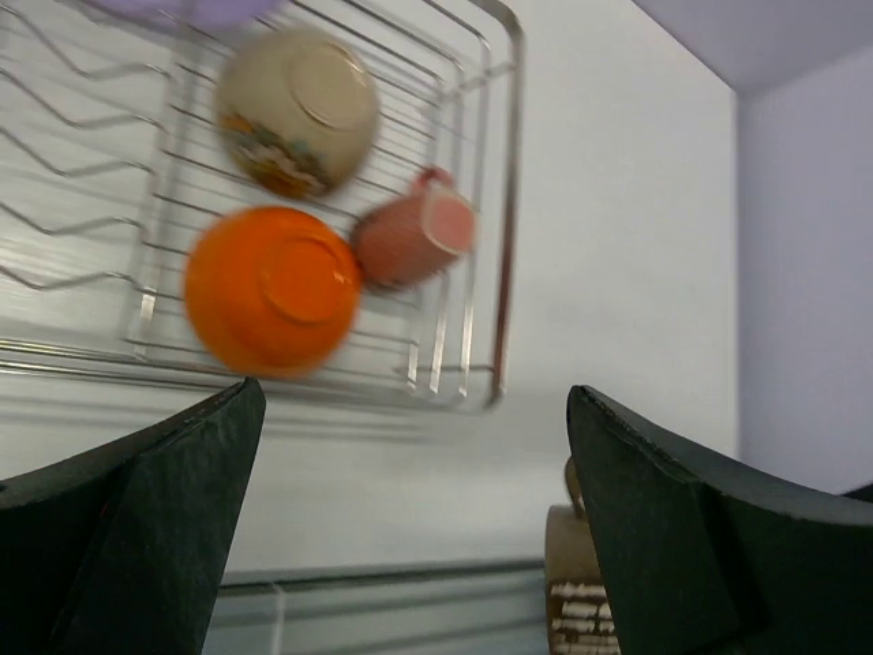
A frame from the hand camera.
Query: If this photo were rotated 360 degrees, which side would the smooth orange bowl @ (270, 276) be on, right or left?
[a] left
[b] right
Result: a
Query: In a per-half count of items, which half's total, left or right, does the smooth orange bowl @ (270, 276) add to?
[a] right
[b] left
Result: b
Query: To push the rack @ (116, 173) off the farther of the photo's left and right edges, which side of it do I poke, right or left?
[a] right
[b] left
Result: b
